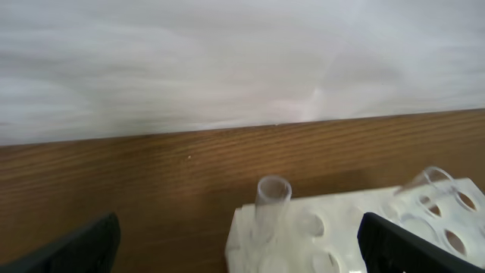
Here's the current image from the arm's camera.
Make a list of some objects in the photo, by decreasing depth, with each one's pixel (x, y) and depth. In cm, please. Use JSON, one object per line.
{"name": "clear plastic test tube", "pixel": [405, 206], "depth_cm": 16.6}
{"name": "white test tube rack", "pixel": [314, 234], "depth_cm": 14.7}

